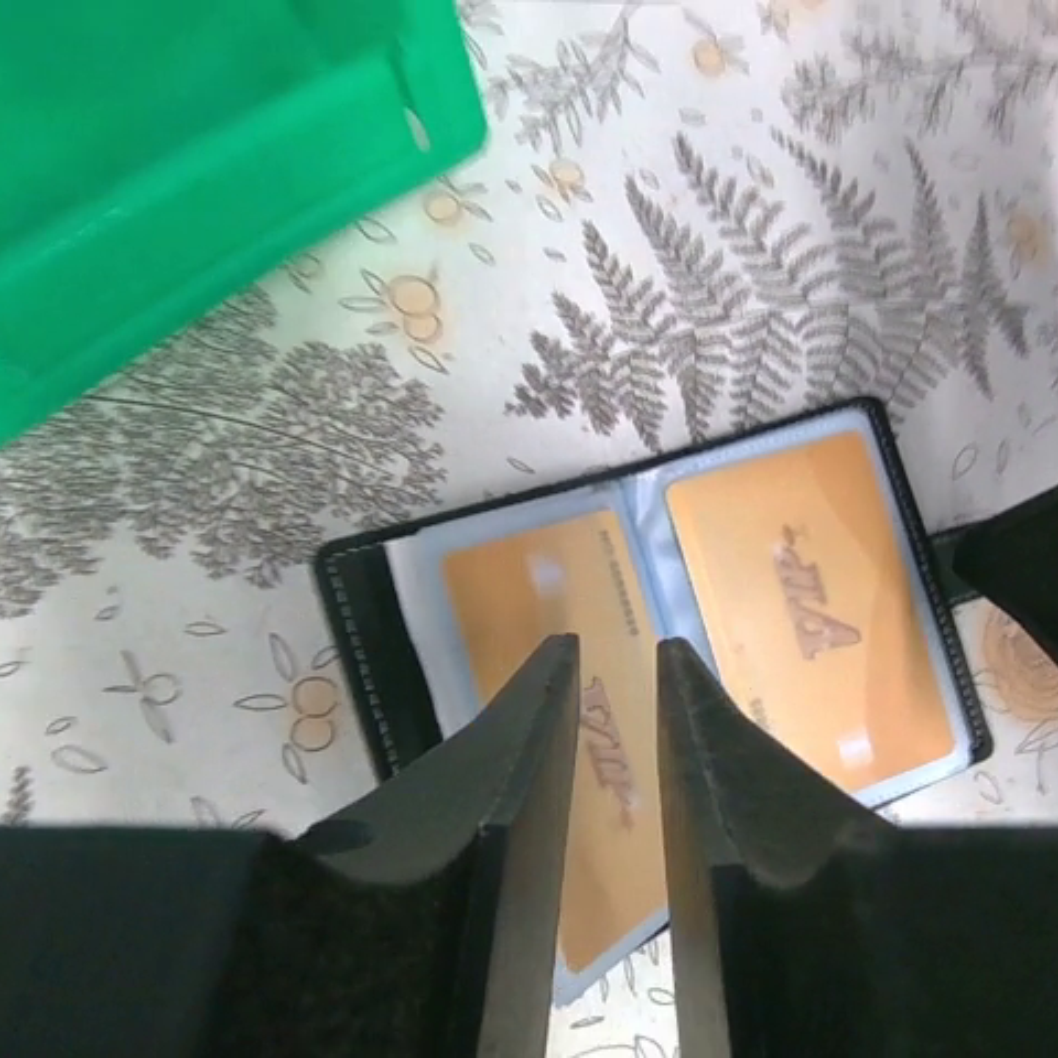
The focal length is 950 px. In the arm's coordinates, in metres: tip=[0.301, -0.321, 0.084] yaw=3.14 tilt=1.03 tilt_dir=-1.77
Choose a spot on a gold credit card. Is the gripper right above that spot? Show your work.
Gold credit card: pixel (787, 527)
Going straight down, the gripper lands at: (520, 658)
Gap right in the image: about 0.063 m
Gap up in the image: about 0.032 m
Image right, in the arm's axes = (cos(yaw), sin(yaw)) = (cos(3.14), sin(3.14)) = (-1.000, 0.002)
Image up, in the arm's axes = (-sin(yaw), cos(yaw)) = (-0.002, -1.000)
Move = gap right * image right + gap up * image up = 0.063 * (-1.000, 0.002) + 0.032 * (-0.002, -1.000) = (-0.063, -0.032) m
New position = tip + move = (0.301, -0.321) + (-0.063, -0.032) = (0.238, -0.353) m
Length of the move = sqrt((-0.063)^2 + (-0.032)^2) = 0.071 m
Lined up (within 0.02 m)? 0.071 >= 0.02, so no
